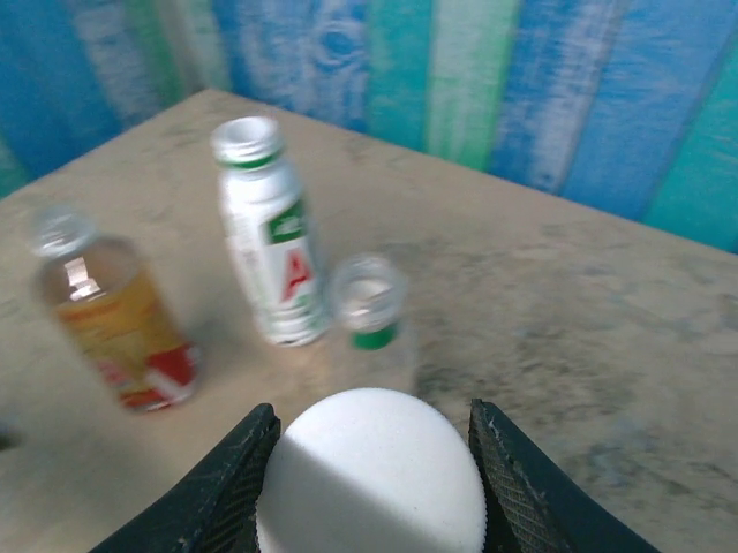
Of point (118, 167) and point (170, 452), the one in front from the camera's view is point (170, 452).
The distance between the lens and point (720, 73) is 398 mm.
In the comparison between point (25, 486) and point (255, 187), the closer to the camera is point (255, 187).
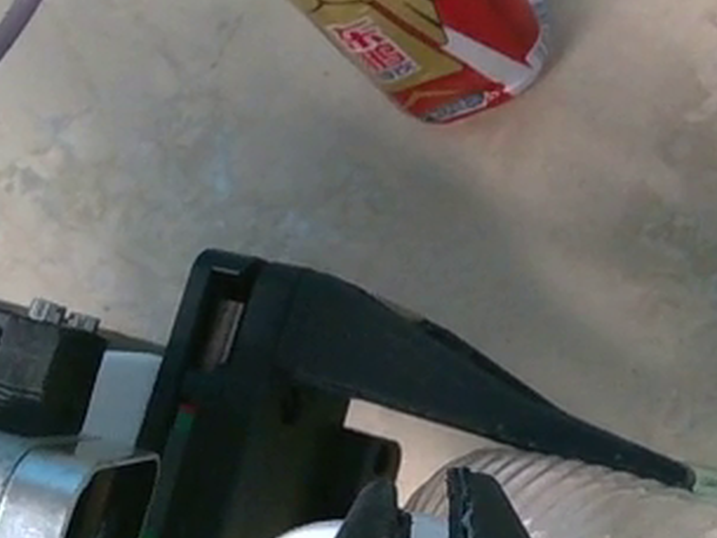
Of point (325, 515) and point (29, 374), the one in front from the camera's view is point (29, 374).
The distance between the lens and point (492, 330) is 325 mm.
In the comparison between point (433, 191) and point (158, 337), the closer to the camera is point (433, 191).
